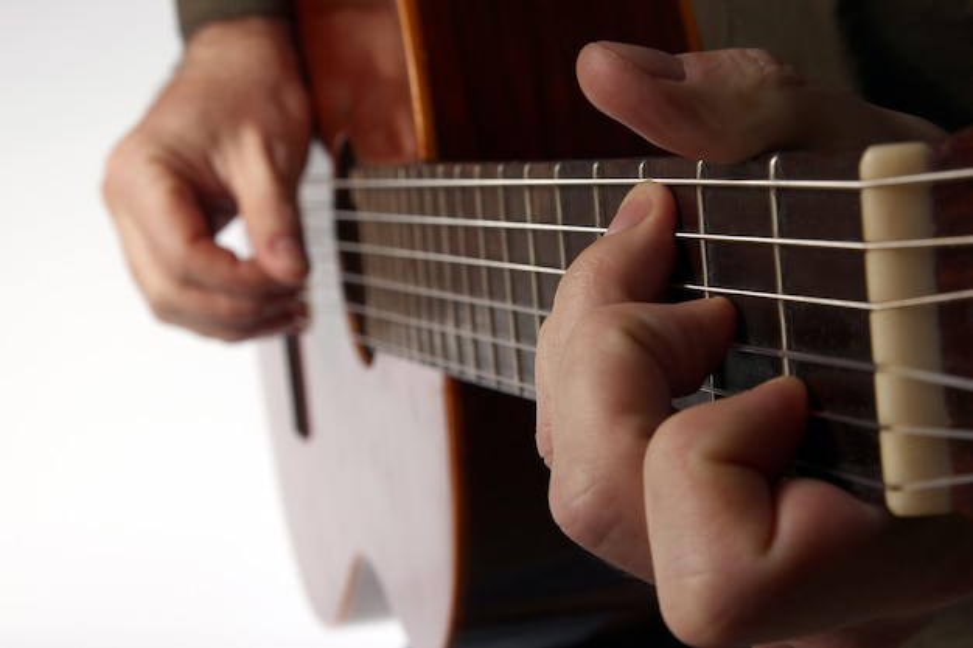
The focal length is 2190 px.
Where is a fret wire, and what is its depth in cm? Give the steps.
Pixel: (703, 241)
Endpoints: (700, 160), (711, 387)
Size in pixels = sqrt((711 - 700)**2 + (387 - 160)**2) = 227 px
True size ~ 4.0 cm
Distance from the camera = focal length * true size / size in pixels = 2190 * 4.0 / 227 = 38.6 cm
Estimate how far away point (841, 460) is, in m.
0.355
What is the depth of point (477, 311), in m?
0.519
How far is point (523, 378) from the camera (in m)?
0.488
